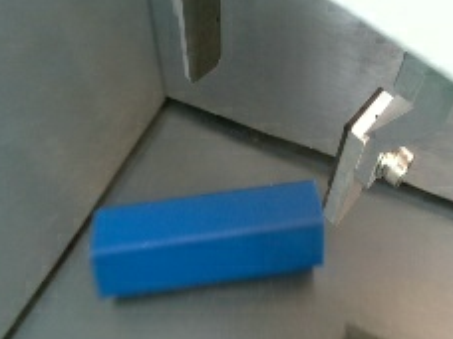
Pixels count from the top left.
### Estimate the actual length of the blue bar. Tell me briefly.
Lengthwise, the blue bar comes in at around 14.6 cm.

